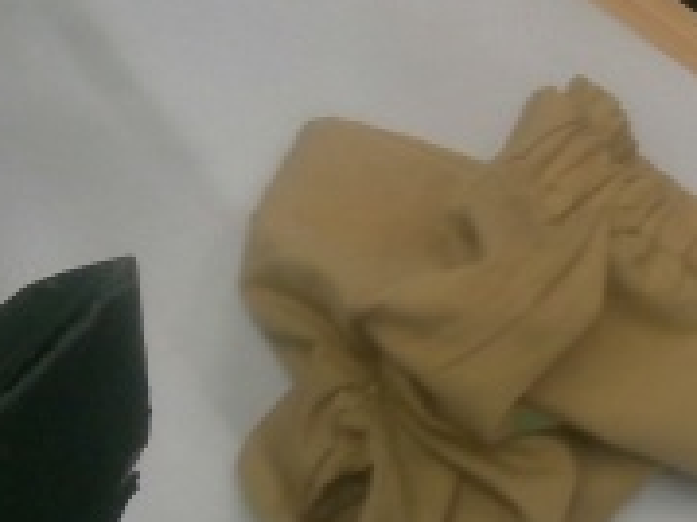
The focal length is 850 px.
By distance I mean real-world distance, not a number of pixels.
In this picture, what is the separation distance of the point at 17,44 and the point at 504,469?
337 millimetres

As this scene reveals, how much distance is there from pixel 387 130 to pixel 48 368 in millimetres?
359

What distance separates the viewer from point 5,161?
0.38 m

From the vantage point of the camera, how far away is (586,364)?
26.7cm

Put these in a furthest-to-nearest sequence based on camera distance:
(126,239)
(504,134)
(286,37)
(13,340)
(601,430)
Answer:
(286,37)
(504,134)
(126,239)
(601,430)
(13,340)

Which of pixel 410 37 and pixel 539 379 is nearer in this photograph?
pixel 539 379

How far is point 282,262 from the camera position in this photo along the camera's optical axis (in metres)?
0.28

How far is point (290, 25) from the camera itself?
481 mm

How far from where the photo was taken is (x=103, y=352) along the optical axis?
0.273 ft

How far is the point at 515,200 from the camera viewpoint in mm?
279

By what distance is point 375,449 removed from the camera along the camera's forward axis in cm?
25.0

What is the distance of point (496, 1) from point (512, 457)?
0.35 meters

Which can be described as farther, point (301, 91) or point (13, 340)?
point (301, 91)

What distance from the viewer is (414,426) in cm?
26.2

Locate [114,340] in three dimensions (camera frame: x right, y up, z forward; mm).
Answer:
(-23, -8, 86)

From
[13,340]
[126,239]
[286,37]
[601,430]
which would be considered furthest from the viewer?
[286,37]

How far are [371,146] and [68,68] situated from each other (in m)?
0.17

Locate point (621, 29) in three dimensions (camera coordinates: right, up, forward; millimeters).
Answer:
(170, 144, 514)

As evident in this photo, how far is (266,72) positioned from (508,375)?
261 millimetres

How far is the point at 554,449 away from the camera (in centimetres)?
26.2

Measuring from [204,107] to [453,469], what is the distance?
0.776 feet

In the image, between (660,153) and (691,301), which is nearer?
(691,301)

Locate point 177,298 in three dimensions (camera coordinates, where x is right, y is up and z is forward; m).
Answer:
(-0.066, -0.015, 0.337)
